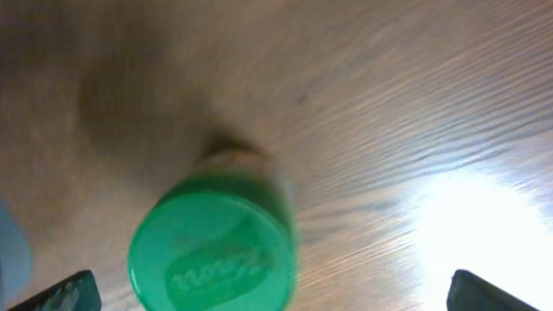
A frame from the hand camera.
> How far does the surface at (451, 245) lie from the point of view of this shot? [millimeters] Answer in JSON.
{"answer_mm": 210}
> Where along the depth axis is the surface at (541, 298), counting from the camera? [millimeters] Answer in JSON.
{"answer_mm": 217}
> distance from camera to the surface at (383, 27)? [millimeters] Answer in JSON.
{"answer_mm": 184}
